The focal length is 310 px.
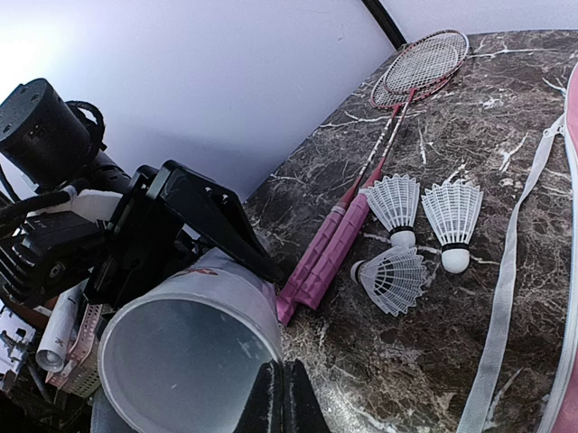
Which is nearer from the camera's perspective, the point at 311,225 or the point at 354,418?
the point at 354,418

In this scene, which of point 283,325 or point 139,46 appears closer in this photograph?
point 283,325

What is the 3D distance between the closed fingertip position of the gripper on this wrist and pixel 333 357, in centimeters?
21.7

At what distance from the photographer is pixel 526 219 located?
22.6cm

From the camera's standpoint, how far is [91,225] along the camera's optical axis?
13.3cm

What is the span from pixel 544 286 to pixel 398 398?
151 millimetres

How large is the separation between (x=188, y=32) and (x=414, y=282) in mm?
645

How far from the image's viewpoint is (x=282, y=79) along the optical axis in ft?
2.24

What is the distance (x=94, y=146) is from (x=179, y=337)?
15.4cm

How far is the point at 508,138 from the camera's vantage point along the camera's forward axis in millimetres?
294

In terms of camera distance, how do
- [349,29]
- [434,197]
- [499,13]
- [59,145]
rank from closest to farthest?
[59,145]
[434,197]
[499,13]
[349,29]

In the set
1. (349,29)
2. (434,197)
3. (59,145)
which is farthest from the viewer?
(349,29)

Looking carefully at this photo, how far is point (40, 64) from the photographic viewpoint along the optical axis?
471 mm

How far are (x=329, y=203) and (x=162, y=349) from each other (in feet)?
1.27

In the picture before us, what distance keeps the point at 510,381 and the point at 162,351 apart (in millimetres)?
229

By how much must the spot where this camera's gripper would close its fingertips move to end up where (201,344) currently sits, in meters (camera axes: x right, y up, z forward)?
(-0.033, 0.000, 0.023)

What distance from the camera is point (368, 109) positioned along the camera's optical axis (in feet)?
1.93

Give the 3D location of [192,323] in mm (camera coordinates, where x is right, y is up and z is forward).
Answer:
(-36, -43, 117)

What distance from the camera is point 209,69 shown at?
0.62m

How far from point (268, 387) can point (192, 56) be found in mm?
682

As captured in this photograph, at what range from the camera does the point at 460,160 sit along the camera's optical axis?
0.33 meters

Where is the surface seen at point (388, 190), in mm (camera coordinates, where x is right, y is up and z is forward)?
(114, 28, 313)

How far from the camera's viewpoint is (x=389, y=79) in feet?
1.92

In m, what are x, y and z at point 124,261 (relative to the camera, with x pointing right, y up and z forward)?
(-0.095, -0.027, 0.171)

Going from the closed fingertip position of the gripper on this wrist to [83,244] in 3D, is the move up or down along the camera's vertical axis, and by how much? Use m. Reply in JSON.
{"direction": "up", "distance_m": 0.039}

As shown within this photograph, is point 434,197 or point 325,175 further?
point 325,175

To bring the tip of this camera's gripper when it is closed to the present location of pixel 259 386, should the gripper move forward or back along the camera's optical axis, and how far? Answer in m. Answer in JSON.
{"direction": "back", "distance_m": 0.018}
